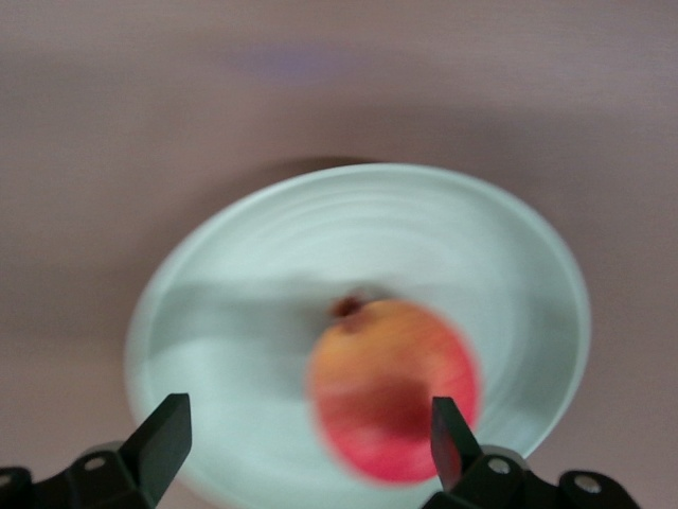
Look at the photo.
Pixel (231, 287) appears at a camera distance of 19.6 cm.
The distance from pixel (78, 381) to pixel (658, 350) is 33.5 cm.
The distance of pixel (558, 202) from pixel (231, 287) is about 16.7 cm.
